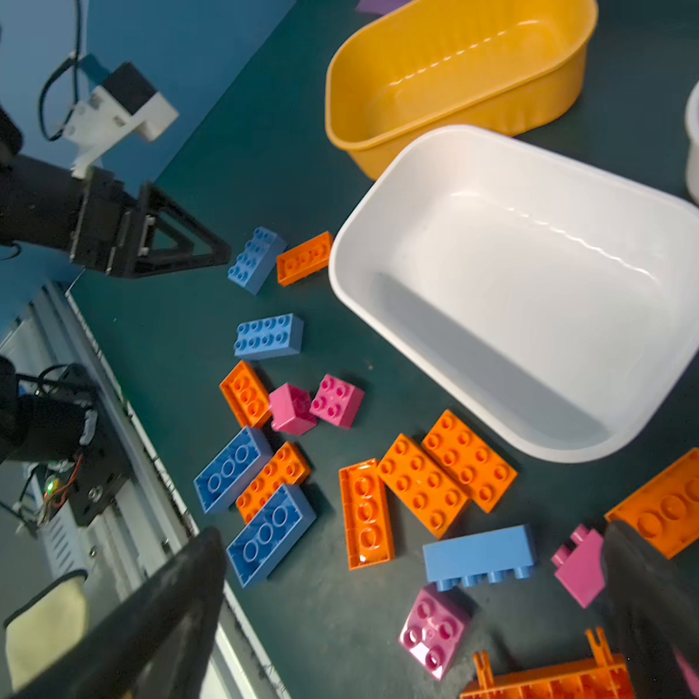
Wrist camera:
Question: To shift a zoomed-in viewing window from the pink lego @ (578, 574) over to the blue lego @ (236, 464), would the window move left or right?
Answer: left

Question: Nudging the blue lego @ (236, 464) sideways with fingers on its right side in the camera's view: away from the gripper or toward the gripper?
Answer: away from the gripper

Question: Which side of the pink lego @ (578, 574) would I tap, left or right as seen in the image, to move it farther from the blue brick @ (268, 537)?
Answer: left

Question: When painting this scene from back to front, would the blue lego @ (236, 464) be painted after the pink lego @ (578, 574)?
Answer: no

